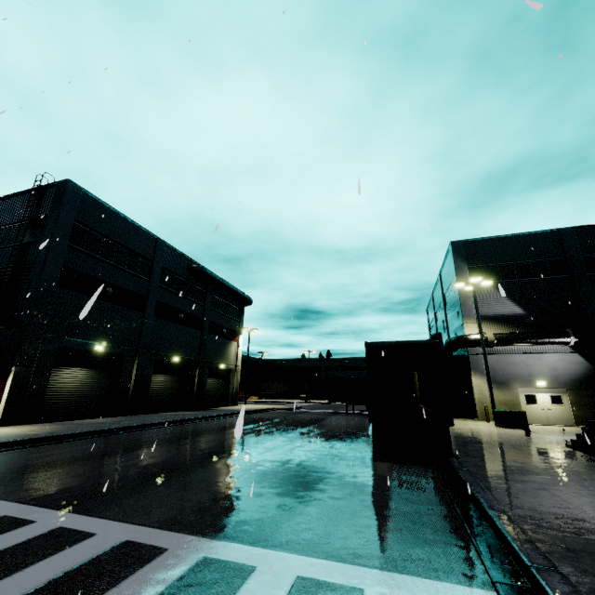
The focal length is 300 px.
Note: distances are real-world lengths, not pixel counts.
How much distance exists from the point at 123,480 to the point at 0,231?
74.8 ft

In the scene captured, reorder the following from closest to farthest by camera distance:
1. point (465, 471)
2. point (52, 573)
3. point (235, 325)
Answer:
1. point (52, 573)
2. point (465, 471)
3. point (235, 325)

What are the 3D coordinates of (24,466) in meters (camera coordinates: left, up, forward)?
(8.08, -5.00, 8.81)

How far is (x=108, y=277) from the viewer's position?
71.6 ft

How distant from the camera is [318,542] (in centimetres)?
463

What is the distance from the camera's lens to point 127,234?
78.0 feet

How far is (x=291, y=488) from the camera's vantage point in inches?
282

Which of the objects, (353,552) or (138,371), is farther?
(138,371)

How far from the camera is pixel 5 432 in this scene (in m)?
13.3

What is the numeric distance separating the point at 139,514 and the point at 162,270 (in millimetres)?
24550

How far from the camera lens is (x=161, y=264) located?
26766mm

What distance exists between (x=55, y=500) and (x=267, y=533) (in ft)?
15.5

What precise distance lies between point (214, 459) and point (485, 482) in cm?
788

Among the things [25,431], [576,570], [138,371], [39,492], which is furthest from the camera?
[138,371]

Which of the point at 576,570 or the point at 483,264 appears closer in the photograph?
the point at 576,570

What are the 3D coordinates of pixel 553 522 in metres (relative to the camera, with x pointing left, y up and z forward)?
(-4.15, -3.65, 4.82)

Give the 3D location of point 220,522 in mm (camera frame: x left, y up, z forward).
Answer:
(1367, -4000, 5301)

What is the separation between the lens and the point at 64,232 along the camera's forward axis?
61.9ft

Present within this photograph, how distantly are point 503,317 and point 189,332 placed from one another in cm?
2823

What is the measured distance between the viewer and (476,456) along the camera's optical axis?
9.71 meters

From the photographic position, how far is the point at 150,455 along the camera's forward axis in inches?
415

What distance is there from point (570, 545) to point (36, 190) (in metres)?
29.2

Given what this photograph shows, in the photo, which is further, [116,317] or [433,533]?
[116,317]
